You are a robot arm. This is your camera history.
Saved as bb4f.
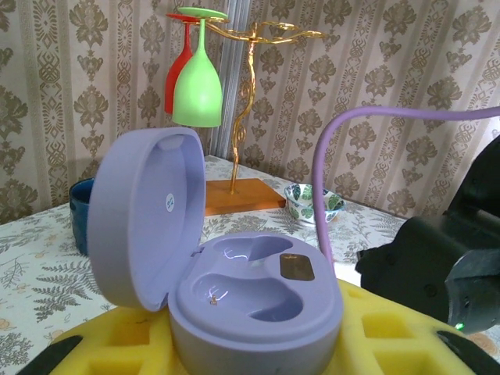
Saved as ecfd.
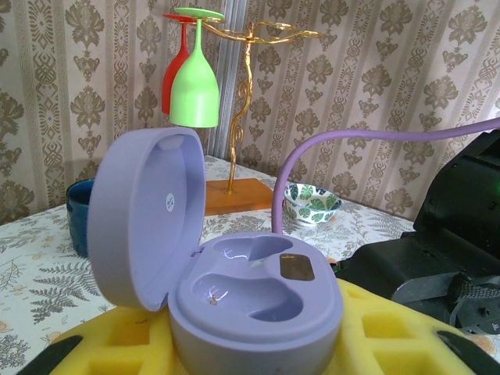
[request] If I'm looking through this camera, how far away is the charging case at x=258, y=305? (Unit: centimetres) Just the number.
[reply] 6.9
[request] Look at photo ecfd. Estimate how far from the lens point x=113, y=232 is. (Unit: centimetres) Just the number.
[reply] 5.2
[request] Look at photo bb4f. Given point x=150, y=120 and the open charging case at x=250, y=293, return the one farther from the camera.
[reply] point x=150, y=120
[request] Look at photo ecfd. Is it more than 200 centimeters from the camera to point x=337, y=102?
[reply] no
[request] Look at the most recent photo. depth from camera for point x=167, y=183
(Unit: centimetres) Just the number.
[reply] 8.8
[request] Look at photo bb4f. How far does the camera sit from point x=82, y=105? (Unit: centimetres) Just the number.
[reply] 51.6
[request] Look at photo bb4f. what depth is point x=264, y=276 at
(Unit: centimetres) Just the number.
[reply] 7.3
